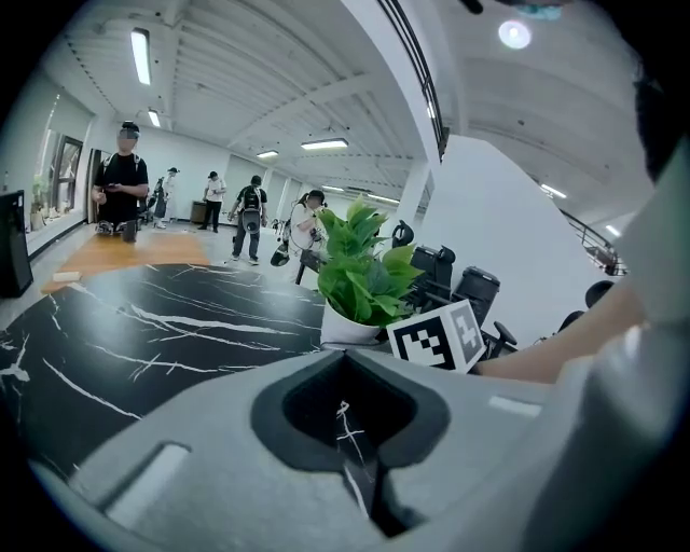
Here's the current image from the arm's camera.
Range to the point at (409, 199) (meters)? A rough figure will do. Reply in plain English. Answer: In camera coordinates, the point at (409, 199) has a depth of 2.36 meters.
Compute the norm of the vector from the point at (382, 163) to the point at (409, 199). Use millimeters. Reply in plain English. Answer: Measured in 3D, the distance from the point at (382, 163) to the point at (409, 199) is 1358 millimeters.
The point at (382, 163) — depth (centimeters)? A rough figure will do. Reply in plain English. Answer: From the lens, the point at (382, 163) is about 301 centimeters away.
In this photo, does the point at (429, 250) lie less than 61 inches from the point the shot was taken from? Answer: No
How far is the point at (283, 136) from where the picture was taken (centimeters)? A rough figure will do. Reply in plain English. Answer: In this image, the depth of the point at (283, 136) is roughly 304 centimeters.
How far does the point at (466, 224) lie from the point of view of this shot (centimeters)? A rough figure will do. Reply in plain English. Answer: The z-distance from the camera to the point at (466, 224) is 264 centimeters.
